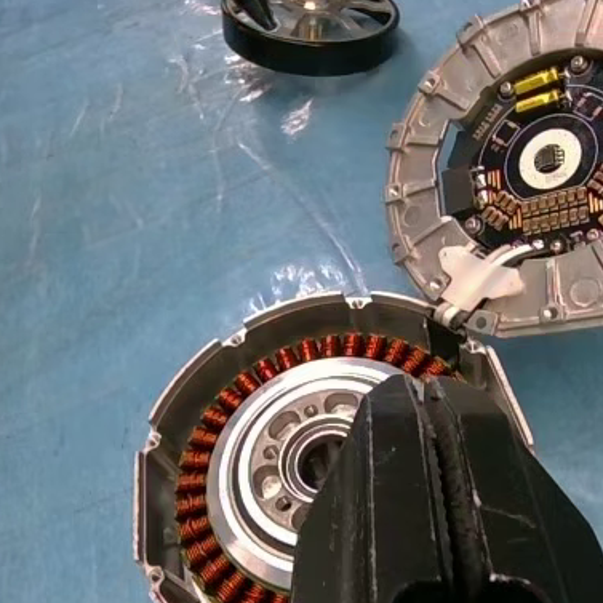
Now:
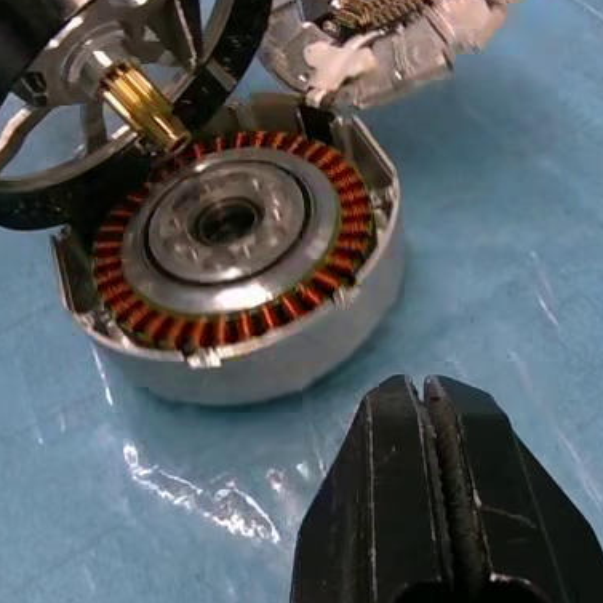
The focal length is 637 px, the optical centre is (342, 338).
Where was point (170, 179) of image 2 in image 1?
[271, 386]
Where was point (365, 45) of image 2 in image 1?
[512, 263]
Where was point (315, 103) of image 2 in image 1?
[445, 320]
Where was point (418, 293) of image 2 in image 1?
hidden
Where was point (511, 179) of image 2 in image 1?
out of view
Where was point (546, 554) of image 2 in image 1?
on the gripper
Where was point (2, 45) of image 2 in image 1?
moved
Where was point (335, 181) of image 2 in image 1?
hidden
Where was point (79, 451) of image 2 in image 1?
out of view
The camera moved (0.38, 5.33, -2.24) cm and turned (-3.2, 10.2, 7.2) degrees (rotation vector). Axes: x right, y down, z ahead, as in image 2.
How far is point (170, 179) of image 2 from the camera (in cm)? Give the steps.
Match in image 1: (271, 386)
Lens distortion: small
Without the rotation = (271, 386) rotated by (3.2, -10.2, -7.2) degrees = (158, 367)
Shift in y = 367 - 179 = 188 px
Pixels from centre = 367 - 338 = 29 px
Depth = (focal length * move down - pixels from centre * move ahead) / shift = (637 * 5.33 - 29 * (-2.24)) / 188 = (3395.21 - (-64.96)) / 188 = 3460.17 / 188 = 18.4 cm
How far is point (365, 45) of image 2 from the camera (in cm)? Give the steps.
Match in image 1: (512, 263)
Lens distortion: small
Without the rotation = (512, 263) rotated by (3.2, -10.2, -7.2) degrees = (383, 216)
Shift in y = 216 - 45 = 171 px
Pixels from centre = 216 - 338 = -122 px
Depth = (focal length * move down - pixels from centre * move ahead) / shift = (637 * 5.33 - (-122) * (-2.24)) / 171 = (3395.21 - 273.28) / 171 = 3121.93 / 171 = 18.3 cm
